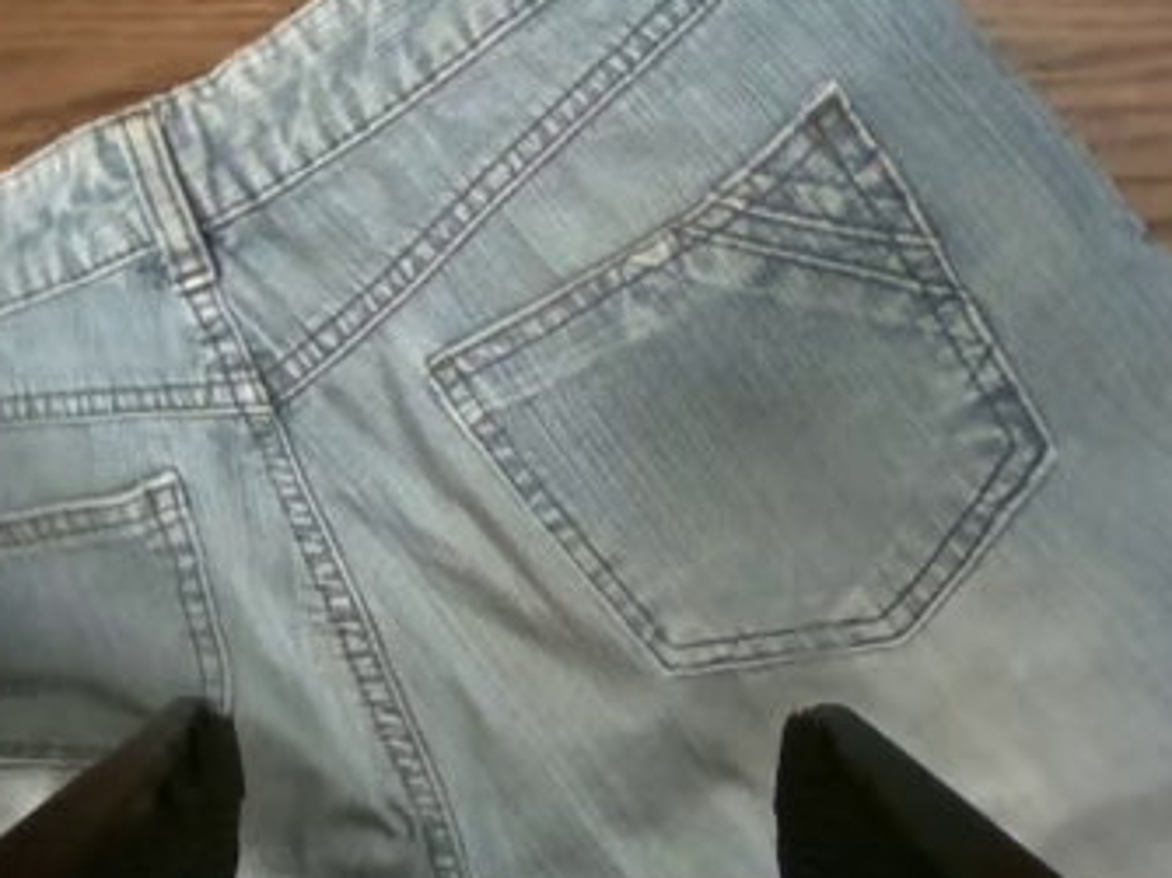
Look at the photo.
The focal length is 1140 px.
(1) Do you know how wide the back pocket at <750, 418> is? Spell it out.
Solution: Twelve centimetres.
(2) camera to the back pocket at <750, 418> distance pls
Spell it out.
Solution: Thirty centimetres.
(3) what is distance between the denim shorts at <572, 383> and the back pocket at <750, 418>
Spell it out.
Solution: Five centimetres.
